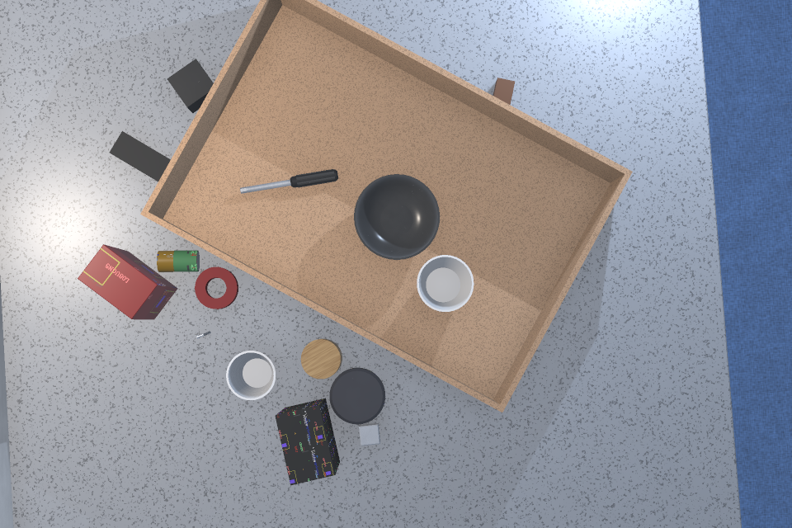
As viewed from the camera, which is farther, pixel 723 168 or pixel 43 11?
pixel 723 168

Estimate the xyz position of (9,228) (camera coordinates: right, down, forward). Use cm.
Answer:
(-60.0, -5.6, 190.9)

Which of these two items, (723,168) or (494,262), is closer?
(494,262)

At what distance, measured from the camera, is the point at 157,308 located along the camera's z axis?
1864 mm

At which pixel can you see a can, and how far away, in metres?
(357,396), 1.865 metres

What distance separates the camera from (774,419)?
2734mm

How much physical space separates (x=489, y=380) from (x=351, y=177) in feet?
1.249

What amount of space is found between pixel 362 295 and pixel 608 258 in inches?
15.21

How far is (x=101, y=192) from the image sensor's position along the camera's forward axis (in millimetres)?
1913

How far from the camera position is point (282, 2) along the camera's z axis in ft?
6.251

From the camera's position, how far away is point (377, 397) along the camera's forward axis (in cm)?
186.6

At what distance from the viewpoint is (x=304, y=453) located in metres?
1.725

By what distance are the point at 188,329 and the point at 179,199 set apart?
0.665ft

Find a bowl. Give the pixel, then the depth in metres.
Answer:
[397,217], 1.907 metres

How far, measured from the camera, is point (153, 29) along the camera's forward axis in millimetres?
1926

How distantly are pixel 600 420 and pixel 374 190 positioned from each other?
19.56 inches

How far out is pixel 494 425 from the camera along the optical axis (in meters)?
1.900

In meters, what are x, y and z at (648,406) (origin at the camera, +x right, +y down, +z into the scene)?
(0.391, 0.220, 1.903)
